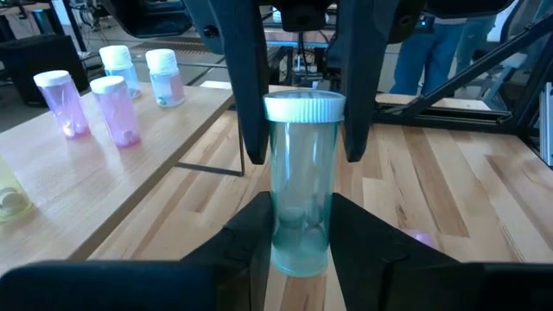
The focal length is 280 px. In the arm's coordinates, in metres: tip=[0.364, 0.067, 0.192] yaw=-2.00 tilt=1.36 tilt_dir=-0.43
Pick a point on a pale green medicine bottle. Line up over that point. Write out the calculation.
Pale green medicine bottle: pixel (301, 199)
Going straight down, the gripper lands at: (304, 206)
Offset right in the image ≈ -0.002 m
Offset up in the image ≈ -0.012 m, after correcting for the viewing angle (in raw pixels, the point is above the landing spot)
Image right, in the arm's axes = (cos(yaw), sin(yaw)) = (cos(-2.00), sin(-2.00)) = (-0.416, -0.909)
Image up, in the arm's axes = (-sin(yaw), cos(yaw)) = (0.909, -0.416)
Move = offset right × image right + offset up × image up = -0.002 × (-0.416, -0.909) + (-0.012) × (0.909, -0.416) = (-0.010, 0.007) m
Target = tip + move = (0.364, 0.067) + (-0.010, 0.007) = (0.354, 0.074) m
Distance to move = √((-0.010)² + 0.007²) = 0.012 m
Lined up before moving (within 0.02 m)? 0.012 < 0.02, so yes
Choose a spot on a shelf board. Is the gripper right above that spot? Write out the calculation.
Shelf board: pixel (130, 164)
Going straight down, the gripper lands at: (304, 206)
Offset right in the image ≈ -0.138 m
Offset up in the image ≈ 0.117 m
Image right, in the arm's axes = (cos(yaw), sin(yaw)) = (cos(-2.00), sin(-2.00)) = (-0.416, -0.909)
Image up, in the arm's axes = (-sin(yaw), cos(yaw)) = (0.909, -0.416)
Move = offset right × image right + offset up × image up = -0.138 × (-0.416, -0.909) + 0.117 × (0.909, -0.416) = (0.164, 0.077) m
Target = tip + move = (0.364, 0.067) + (0.164, 0.077) = (0.528, 0.144) m
Distance to move = √(0.164² + 0.077²) = 0.181 m
Lined up (within 0.02 m)? 0.181 ≥ 0.02, so no
